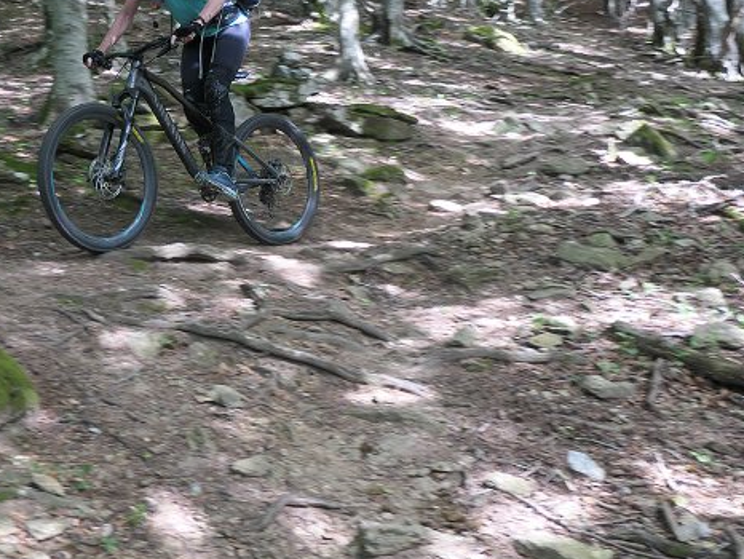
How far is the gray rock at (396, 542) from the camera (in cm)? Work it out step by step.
Opposite edges: (354, 541), (429, 539)
Real size ≈ 29.8 cm
Size in the image = sqrt((429 - 354)^2 + (541 - 539)^2) = 75 px
Focal length ≈ 1030 px
Depth = focal length * real size / size in the image = 1030 * 29.8 / 75 = 409.3 cm
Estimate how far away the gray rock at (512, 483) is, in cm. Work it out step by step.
Opposite edges: (483, 476), (534, 492)
Real size ≈ 23.2 cm
Size in the image = sqrt((534 - 483)^2 + (492 - 476)^2) = 53 px
Depth = focal length * real size / size in the image = 1030 * 23.2 / 53 = 450.9 cm
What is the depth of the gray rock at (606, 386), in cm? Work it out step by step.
Opposite edges: (576, 382), (636, 394)
Real size ≈ 31.4 cm
Size in the image = sqrt((636 - 576)^2 + (394 - 382)^2) = 61 px
Depth = focal length * real size / size in the image = 1030 * 31.4 / 61 = 530.2 cm
